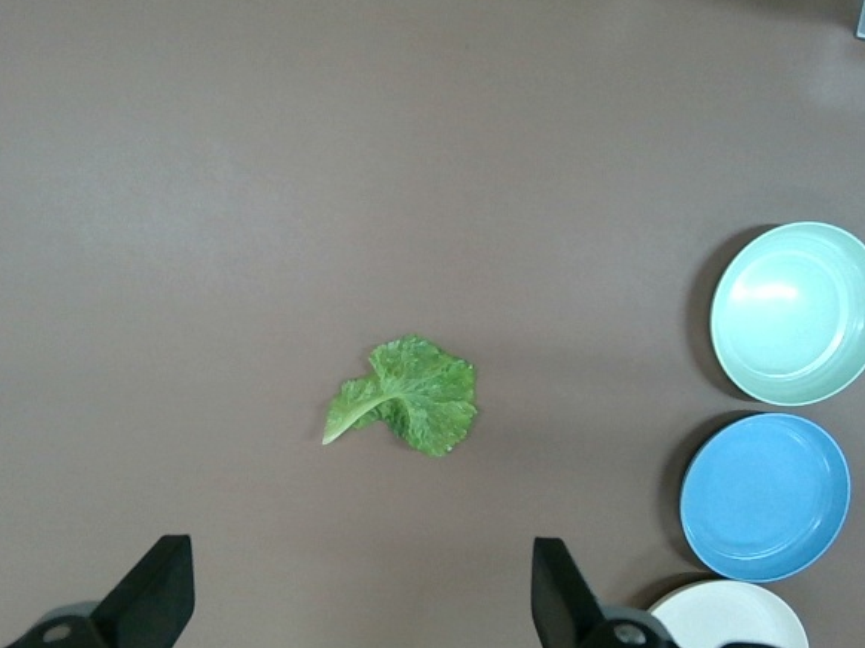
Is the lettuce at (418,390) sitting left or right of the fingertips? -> right
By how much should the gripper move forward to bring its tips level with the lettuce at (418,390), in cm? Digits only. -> 44.2
